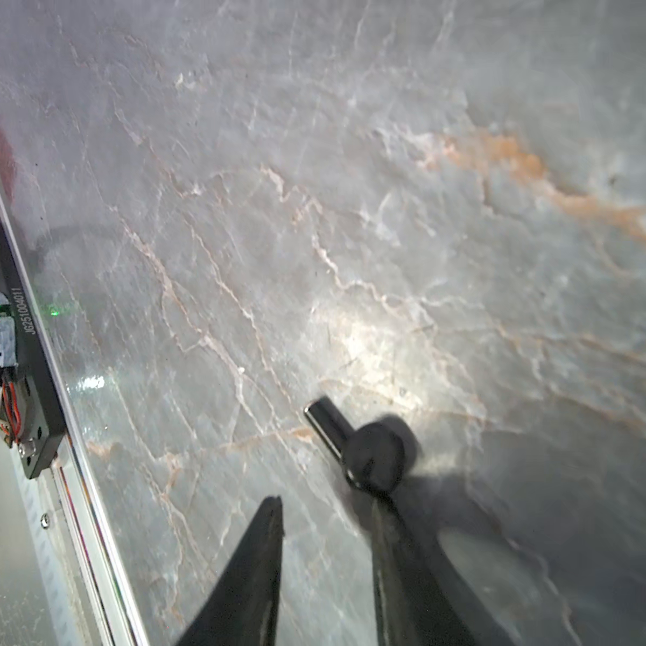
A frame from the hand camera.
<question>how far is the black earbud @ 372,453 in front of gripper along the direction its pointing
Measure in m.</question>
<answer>0.006m</answer>
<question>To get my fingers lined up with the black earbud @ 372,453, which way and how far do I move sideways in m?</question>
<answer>0.012m right</answer>
